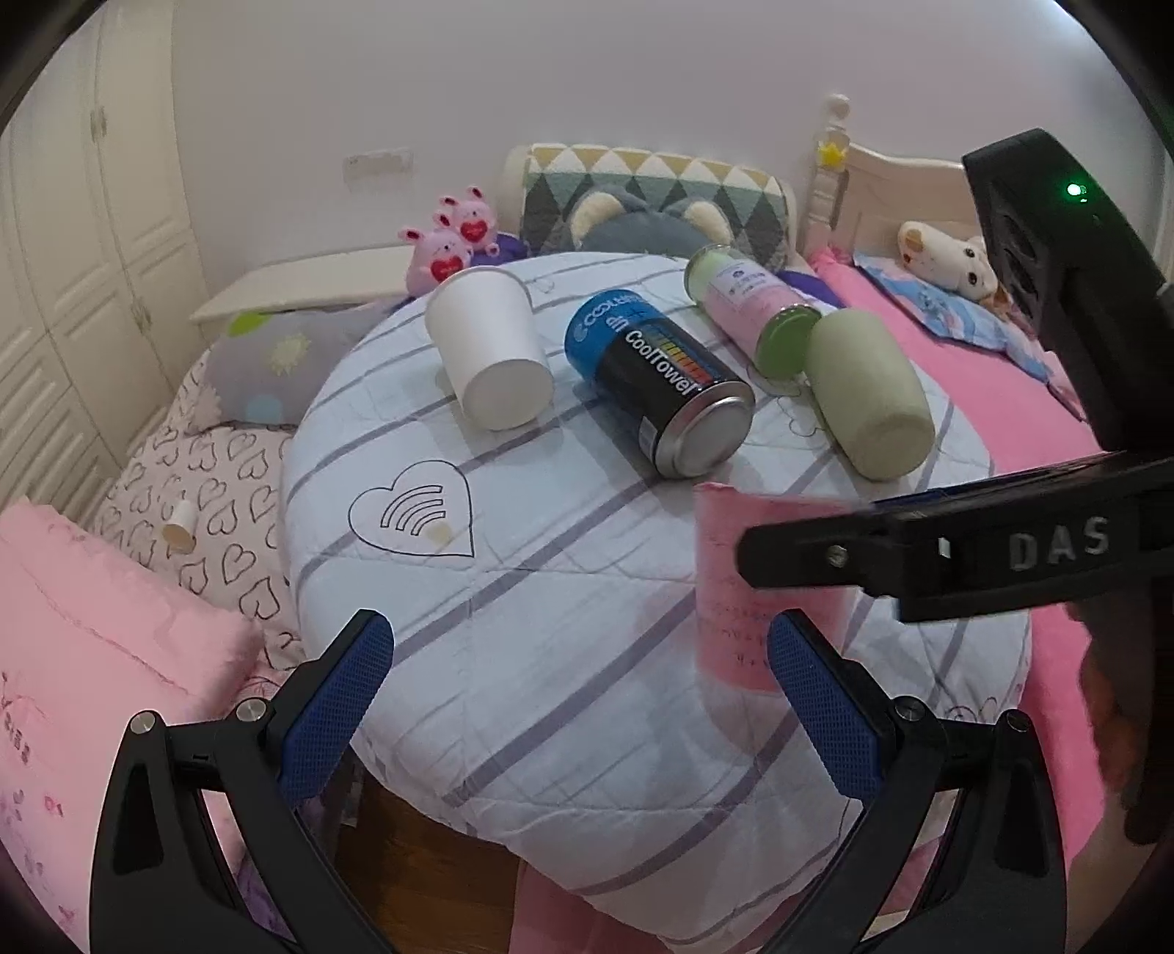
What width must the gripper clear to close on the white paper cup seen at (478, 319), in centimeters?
I'd estimate 5.6 cm.
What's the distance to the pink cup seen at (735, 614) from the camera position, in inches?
About 5.7 in from the camera.
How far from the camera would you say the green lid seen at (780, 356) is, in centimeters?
The depth is 29.7 cm.
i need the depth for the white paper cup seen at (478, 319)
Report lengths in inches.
Somewhere near 9.4 in.
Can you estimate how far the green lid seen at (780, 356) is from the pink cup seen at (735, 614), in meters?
Estimated: 0.224 m.
